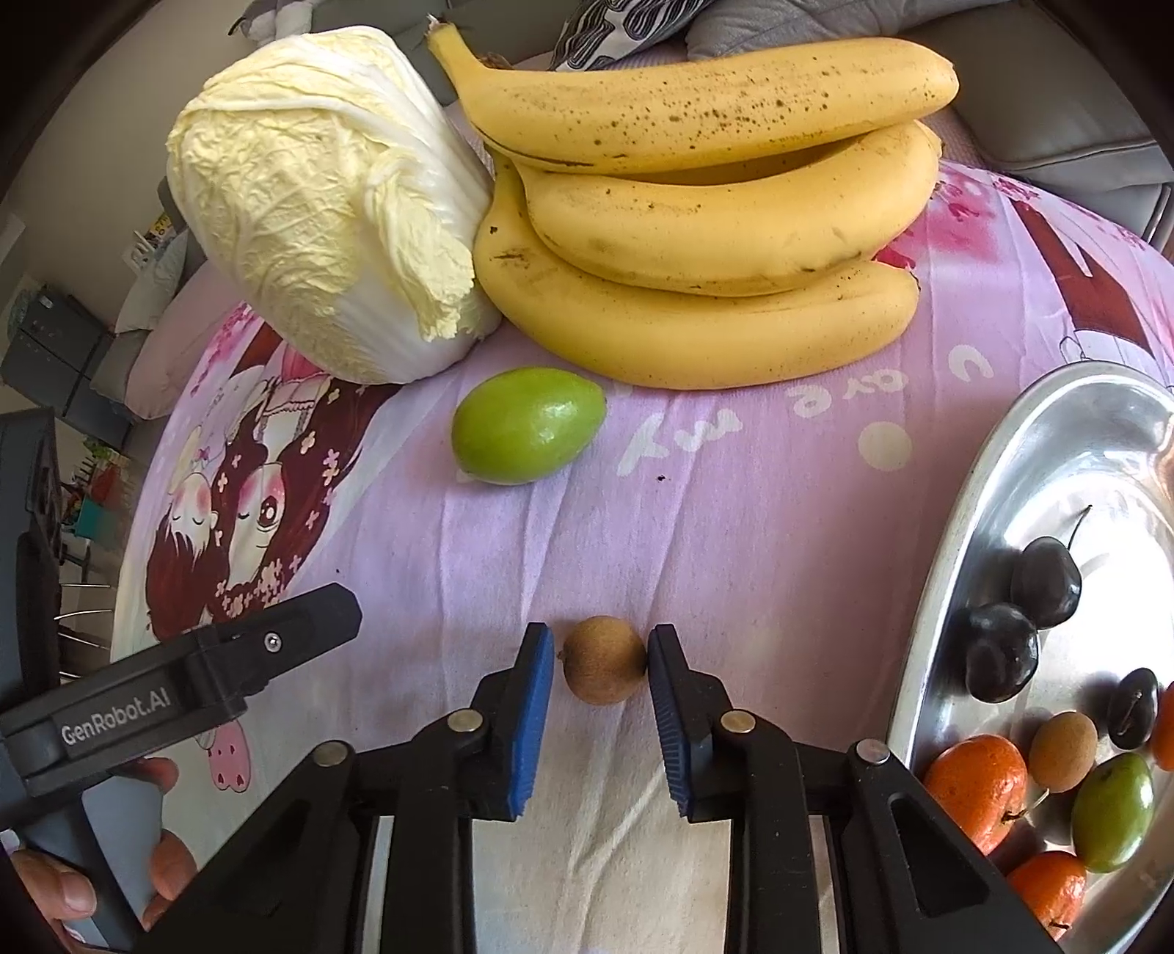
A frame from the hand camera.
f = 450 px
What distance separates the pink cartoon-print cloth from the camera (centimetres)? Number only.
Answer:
13.6
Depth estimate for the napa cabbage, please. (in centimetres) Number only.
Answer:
8.8
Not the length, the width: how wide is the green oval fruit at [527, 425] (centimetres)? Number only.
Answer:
3.8
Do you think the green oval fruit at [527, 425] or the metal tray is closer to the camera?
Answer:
metal tray
